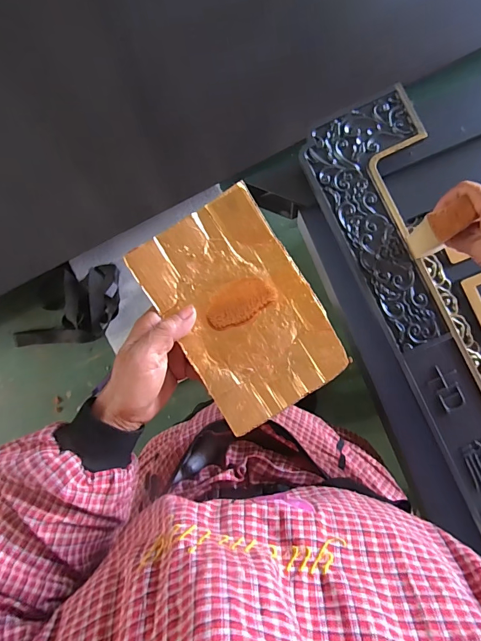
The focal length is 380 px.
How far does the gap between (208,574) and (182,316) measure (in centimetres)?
16.7

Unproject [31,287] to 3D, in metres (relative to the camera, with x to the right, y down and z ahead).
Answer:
(-0.690, -0.109, 1.283)

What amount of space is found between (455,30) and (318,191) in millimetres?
1034

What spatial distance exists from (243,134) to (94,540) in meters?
1.147

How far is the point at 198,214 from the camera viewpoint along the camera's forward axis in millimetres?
301

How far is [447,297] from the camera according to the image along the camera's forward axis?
0.488 metres

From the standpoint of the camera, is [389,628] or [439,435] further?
[439,435]

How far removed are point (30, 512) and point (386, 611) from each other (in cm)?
23.3

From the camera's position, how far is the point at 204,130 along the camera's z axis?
1.140 m

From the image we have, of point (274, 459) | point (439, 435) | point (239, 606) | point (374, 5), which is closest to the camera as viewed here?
point (239, 606)

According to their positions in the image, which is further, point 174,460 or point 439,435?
point 439,435

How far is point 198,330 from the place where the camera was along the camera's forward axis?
307 mm

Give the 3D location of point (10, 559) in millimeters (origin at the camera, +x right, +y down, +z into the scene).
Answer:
(-157, 163, 269)

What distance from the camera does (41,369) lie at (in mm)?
1298

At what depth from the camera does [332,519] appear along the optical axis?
9.78 inches

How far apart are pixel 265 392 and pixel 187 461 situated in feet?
0.476

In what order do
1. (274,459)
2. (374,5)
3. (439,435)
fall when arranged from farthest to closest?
(374,5), (439,435), (274,459)

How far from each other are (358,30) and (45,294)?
124.0 centimetres

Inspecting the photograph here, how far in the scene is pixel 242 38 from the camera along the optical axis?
3.304 feet

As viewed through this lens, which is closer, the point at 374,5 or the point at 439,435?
the point at 439,435

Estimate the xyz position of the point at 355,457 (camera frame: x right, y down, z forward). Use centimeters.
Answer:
(13.2, 15.6, 43.4)

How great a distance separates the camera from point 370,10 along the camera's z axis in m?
1.019

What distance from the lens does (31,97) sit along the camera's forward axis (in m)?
0.971
